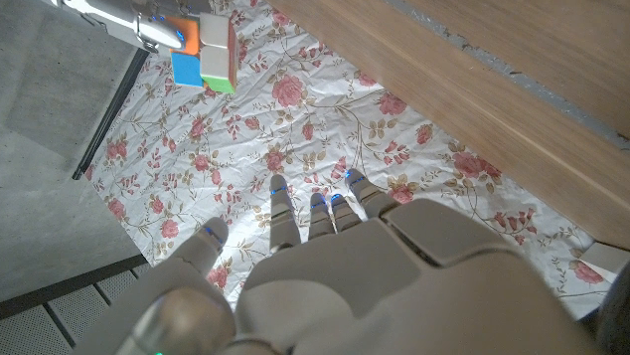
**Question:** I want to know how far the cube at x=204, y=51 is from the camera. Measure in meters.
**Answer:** 0.192 m

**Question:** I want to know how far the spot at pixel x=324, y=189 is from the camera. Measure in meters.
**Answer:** 0.559 m

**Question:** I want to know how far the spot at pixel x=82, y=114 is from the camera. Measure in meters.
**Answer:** 0.815 m

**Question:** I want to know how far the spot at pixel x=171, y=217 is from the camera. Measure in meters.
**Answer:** 0.693 m

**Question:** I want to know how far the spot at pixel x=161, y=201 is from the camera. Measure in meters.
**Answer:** 0.707 m

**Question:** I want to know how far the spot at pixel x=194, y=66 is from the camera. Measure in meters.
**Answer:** 0.194 m

